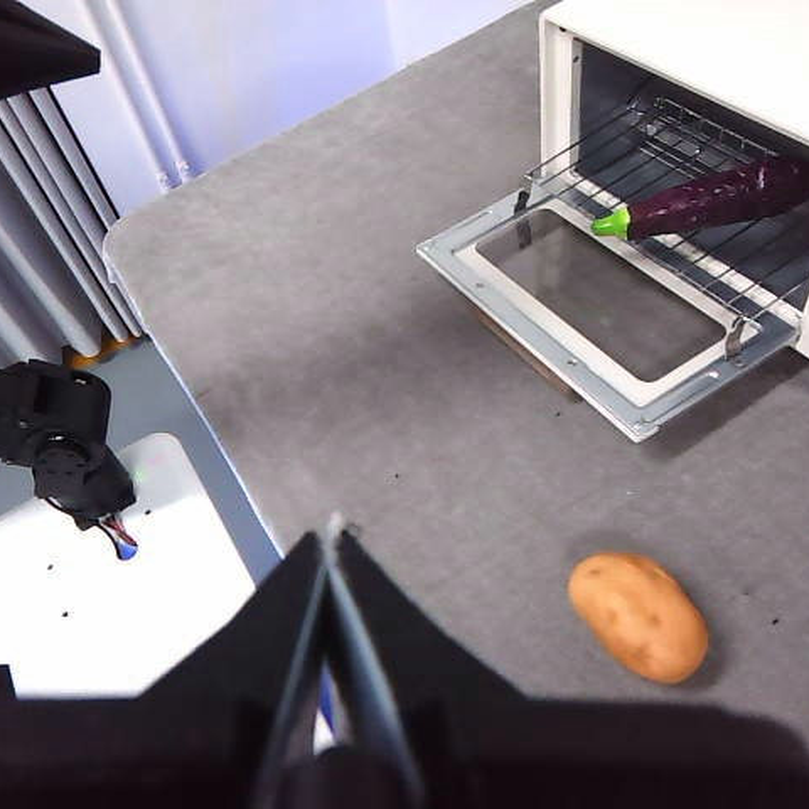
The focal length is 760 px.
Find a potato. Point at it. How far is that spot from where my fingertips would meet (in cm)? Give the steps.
Where the fingertips would meet: at (329, 548), depth ≈ 13.4 cm
Potato: at (632, 605), depth ≈ 47.4 cm
Ahead = object depth − fingertip depth = 47.4 − 13.4 = 34.0 cm
Right of the fingertips ≈ 18.8 cm
Down from the fingertips ≈ 10.1 cm
Straight-line distance = √(ahead² + right² + down²) = √(34.0² + 18.8² + 10.1²) = 40.1 cm
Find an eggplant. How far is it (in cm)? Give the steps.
Pixel: (767, 186)
Edges: (702, 178), (712, 225)
Span in the image = √((712 − 702)² + (225 − 178)²) = 48 px
Actual span ≈ 3.8 cm
Depth = focal length × actual span ÷ span in the image = 760 × 3.8 ÷ 48 = 60.2 cm
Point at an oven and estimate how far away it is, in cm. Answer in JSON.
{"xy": [663, 96], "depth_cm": 72.1}
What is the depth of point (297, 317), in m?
0.769
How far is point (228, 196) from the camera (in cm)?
91.4
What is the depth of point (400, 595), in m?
0.105
